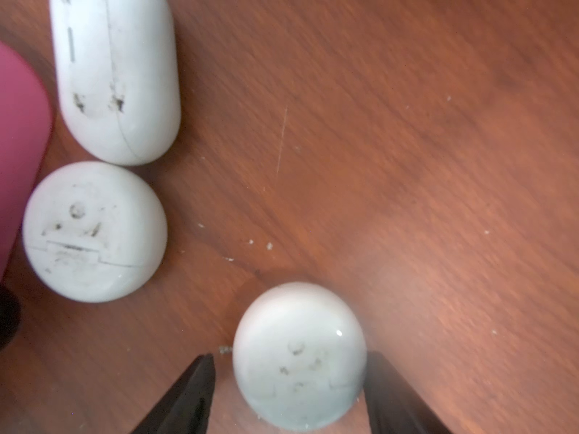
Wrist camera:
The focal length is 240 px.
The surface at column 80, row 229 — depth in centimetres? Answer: 9.1
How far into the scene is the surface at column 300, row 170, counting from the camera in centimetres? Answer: 10.4
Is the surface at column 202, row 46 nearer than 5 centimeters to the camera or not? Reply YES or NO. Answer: NO.
